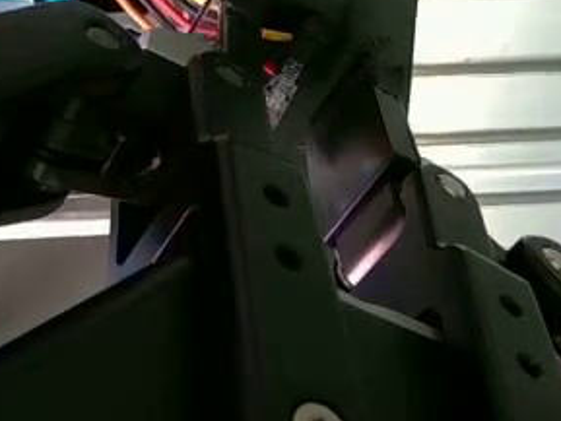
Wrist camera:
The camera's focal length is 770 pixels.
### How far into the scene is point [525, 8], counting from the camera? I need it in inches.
approx. 13.7 in

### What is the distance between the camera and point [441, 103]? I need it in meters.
approx. 0.376 m

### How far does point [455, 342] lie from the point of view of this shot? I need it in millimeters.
approx. 95 mm

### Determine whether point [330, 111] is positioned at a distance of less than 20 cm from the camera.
yes

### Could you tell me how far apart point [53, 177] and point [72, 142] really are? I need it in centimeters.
approx. 0.5 cm

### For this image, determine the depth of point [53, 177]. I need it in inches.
approx. 4.1 in

